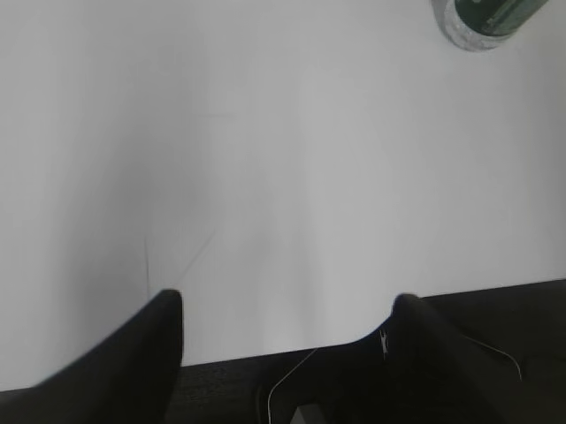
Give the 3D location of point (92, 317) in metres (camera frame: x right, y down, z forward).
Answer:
(-0.123, 0.078, 0.284)

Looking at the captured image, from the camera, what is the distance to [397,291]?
31.1 centimetres

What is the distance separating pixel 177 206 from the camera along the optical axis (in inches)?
12.11

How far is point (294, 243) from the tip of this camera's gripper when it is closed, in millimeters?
190

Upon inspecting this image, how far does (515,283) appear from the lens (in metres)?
0.32

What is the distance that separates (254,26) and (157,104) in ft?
0.33

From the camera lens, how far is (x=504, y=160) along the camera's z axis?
0.34 m

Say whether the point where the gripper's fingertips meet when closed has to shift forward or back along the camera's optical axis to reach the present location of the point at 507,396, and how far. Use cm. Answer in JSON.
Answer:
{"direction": "back", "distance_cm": 4.7}

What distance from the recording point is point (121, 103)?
32.1 cm

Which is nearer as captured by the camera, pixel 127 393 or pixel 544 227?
pixel 127 393

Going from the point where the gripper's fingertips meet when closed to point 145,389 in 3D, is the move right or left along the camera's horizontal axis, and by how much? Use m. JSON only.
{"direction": "left", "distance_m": 0.031}

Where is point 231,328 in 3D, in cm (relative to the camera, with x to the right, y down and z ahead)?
(-3.4, 8.7, 29.2)

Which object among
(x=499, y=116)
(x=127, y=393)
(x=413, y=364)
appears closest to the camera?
(x=127, y=393)

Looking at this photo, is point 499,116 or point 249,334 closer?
point 249,334

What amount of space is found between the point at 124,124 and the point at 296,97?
5.12 inches

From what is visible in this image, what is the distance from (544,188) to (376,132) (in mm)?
138

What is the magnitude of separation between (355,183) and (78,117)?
0.21 m

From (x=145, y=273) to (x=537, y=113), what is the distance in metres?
0.33

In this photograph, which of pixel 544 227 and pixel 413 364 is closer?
pixel 413 364

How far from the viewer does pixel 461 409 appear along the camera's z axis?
3.12 inches

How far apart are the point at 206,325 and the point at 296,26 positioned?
24.0 cm

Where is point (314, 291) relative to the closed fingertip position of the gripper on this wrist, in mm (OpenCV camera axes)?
(20, 34, 183)

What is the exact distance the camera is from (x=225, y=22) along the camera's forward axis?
0.35 metres

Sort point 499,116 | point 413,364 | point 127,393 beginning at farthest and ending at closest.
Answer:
point 499,116 > point 413,364 > point 127,393

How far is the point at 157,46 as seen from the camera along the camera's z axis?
33.5cm

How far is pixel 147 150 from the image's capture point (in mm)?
315

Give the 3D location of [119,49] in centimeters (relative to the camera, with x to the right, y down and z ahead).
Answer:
(-12.3, -11.2, 33.1)
